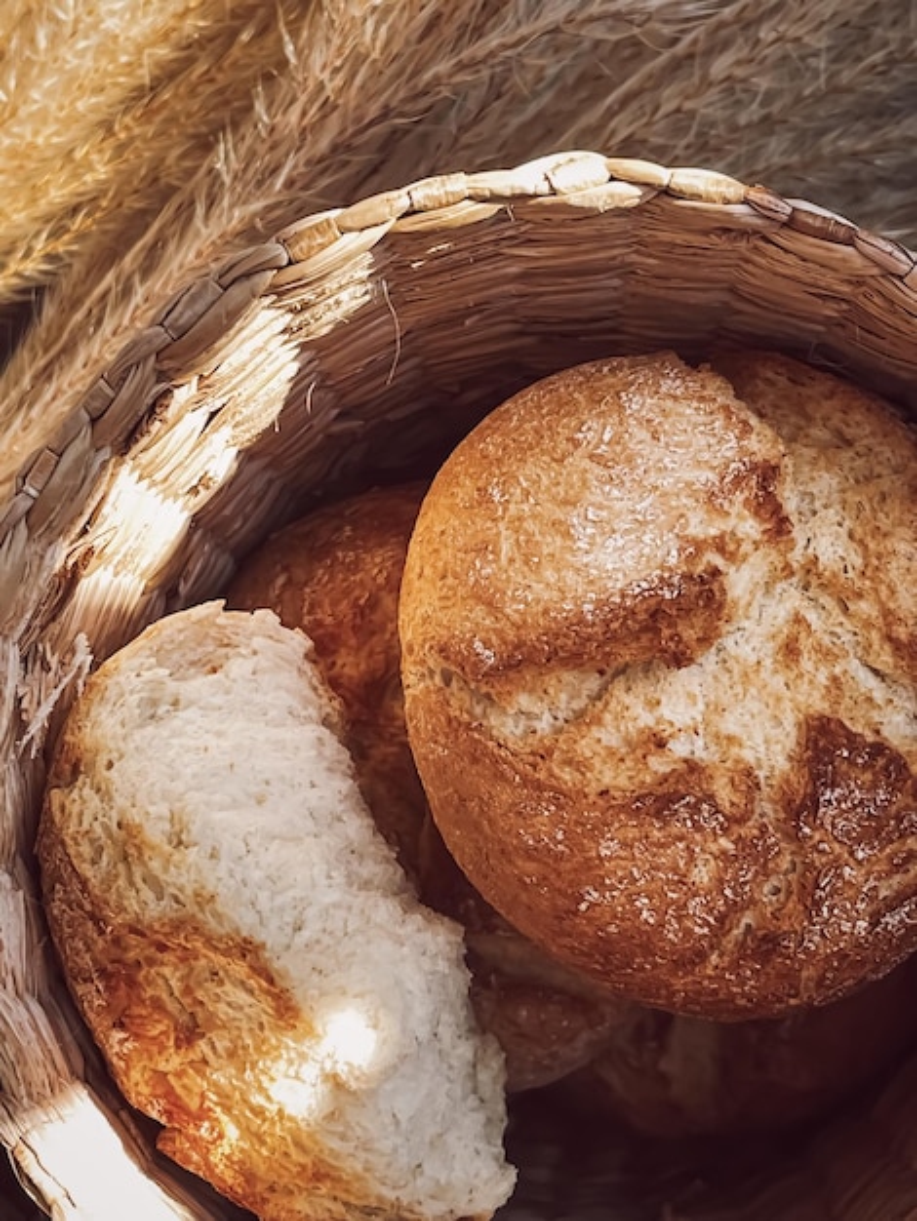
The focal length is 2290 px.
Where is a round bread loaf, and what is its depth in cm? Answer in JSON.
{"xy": [367, 683], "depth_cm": 37.6}
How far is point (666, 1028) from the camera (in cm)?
39.9
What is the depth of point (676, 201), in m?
0.33
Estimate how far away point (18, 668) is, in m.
0.34
